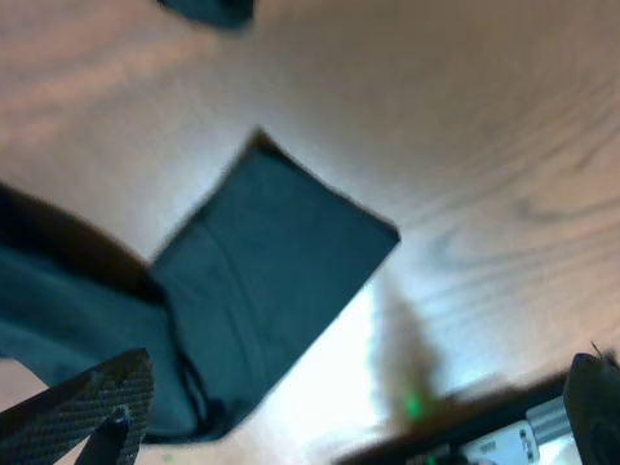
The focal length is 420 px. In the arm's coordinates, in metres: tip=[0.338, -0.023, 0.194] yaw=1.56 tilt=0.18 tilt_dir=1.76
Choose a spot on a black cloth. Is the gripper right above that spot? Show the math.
Black cloth: pixel (261, 270)
Going straight down, the gripper lands at: (307, 165)
Offset right in the image ≈ -0.037 m
Offset up in the image ≈ -0.078 m
Image right, in the arm's axes = (cos(yaw), sin(yaw)) = (cos(1.56), sin(1.56)) = (0.011, 1.000)
Image up, in the arm's axes = (-sin(yaw), cos(yaw)) = (-1.000, 0.011)
Move = offset right * image right + offset up * image up = -0.037 * (0.011, 1.000) + (-0.078) * (-1.000, 0.011) = (0.078, -0.038) m
New position = tip + move = (0.338, -0.023) + (0.078, -0.038) = (0.416, -0.061) m
Distance to move = sqrt(0.078^2 + (-0.038)^2) = 0.087 m
Lined up (within 0.02 m)? 0.087 >= 0.02, so no
